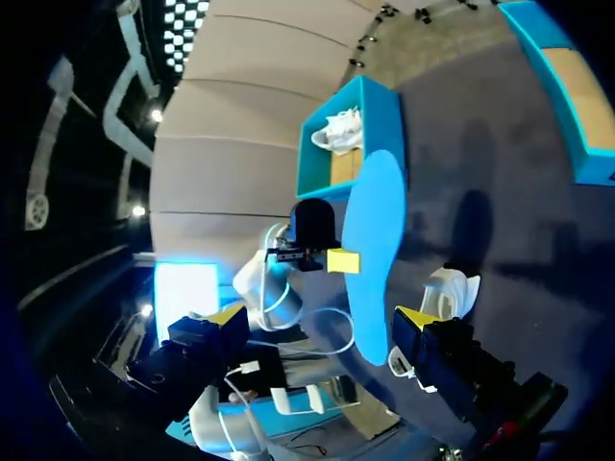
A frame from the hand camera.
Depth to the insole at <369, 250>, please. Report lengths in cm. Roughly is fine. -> 20 cm
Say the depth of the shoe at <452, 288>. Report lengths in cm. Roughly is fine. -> 27 cm
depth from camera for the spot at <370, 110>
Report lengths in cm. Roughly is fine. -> 39 cm
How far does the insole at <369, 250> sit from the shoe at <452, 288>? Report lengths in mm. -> 185 mm
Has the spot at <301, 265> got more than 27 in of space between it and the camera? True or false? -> false
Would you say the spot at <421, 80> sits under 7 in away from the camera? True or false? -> false
